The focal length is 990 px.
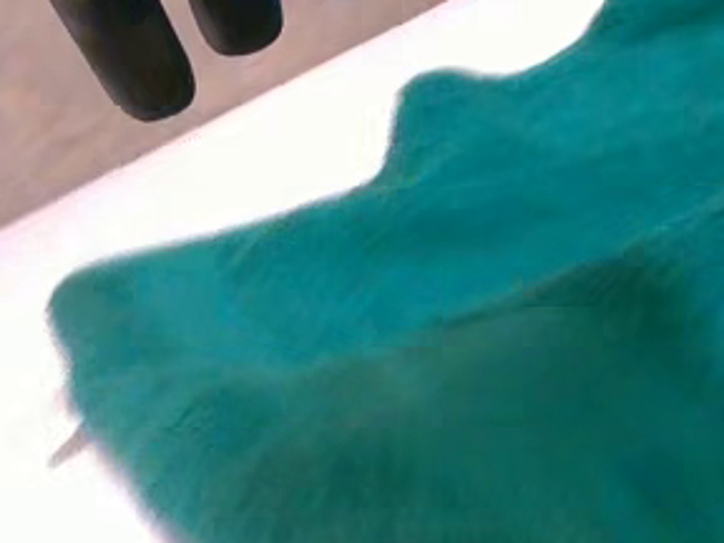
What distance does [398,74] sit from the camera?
647 millimetres

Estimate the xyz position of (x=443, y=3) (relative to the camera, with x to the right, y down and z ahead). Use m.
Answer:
(0.062, -0.197, 0.735)

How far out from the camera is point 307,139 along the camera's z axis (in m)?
0.61

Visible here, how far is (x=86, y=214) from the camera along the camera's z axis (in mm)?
657

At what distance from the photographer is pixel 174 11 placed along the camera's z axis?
689mm

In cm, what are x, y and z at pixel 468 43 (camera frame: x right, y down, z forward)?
(7.0, -14.6, 63.9)

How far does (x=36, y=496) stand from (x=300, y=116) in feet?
1.09

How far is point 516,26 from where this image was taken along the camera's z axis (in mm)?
630

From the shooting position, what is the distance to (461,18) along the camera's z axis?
0.69 meters

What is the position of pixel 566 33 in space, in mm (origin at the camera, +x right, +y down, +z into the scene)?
(123, -143, 586)

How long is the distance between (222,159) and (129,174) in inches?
3.26

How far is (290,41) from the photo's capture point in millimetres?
715

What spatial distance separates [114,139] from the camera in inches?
27.98

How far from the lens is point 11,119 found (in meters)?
0.69
